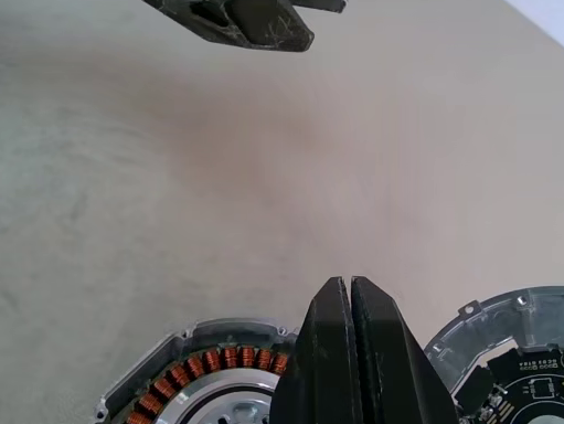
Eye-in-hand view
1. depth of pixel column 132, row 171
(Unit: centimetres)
Around 23.1 centimetres
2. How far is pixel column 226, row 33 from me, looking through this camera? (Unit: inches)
Around 5.1 inches
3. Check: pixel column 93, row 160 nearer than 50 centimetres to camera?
Yes
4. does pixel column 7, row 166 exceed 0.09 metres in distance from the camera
Yes
